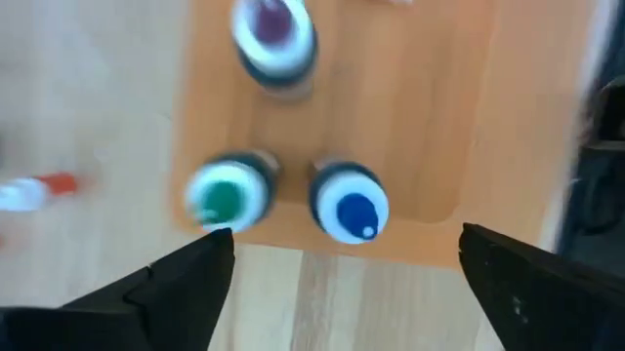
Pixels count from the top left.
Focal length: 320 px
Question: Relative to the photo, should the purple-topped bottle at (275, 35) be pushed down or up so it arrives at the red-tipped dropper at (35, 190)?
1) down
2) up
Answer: 1

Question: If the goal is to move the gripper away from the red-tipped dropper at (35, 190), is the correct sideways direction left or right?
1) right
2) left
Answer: 1

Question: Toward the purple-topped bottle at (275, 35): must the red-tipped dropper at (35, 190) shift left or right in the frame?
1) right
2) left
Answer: 1

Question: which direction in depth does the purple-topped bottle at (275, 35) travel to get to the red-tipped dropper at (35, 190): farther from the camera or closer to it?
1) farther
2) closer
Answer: 1

